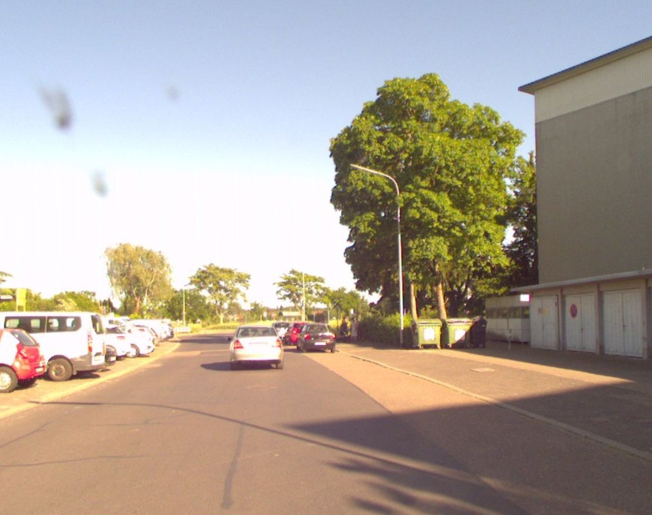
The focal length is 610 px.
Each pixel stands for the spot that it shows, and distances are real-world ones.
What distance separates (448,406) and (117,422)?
554 cm

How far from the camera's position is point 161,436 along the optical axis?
25.7ft

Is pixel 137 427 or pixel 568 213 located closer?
pixel 137 427

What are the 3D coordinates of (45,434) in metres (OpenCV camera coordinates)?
(-4.04, 2.50, 8.10)

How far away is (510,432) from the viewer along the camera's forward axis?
8.04 meters

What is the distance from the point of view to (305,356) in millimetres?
26104

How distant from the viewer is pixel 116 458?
652cm

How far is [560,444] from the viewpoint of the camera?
7426mm

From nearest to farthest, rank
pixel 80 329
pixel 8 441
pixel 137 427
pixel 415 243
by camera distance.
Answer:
1. pixel 8 441
2. pixel 137 427
3. pixel 80 329
4. pixel 415 243

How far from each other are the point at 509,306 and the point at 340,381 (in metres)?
18.7

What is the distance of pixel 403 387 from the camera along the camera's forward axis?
44.9ft

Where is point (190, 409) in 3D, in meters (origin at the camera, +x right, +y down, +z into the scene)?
(-2.45, 2.66, 10.37)

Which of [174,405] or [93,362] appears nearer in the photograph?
[174,405]

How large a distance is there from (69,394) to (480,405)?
8858 millimetres

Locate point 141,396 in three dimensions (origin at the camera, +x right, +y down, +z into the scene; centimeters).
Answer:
(-400, 292, 1239)

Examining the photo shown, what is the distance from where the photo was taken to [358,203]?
3440 cm

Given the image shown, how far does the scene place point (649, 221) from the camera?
119ft

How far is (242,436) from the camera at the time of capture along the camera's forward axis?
766 centimetres

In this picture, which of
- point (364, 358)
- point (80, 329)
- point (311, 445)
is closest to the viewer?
point (311, 445)

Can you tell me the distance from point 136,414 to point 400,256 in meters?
21.9

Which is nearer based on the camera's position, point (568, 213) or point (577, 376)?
point (577, 376)

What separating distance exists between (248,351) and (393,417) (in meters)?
9.01

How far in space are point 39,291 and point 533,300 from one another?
38.1 metres
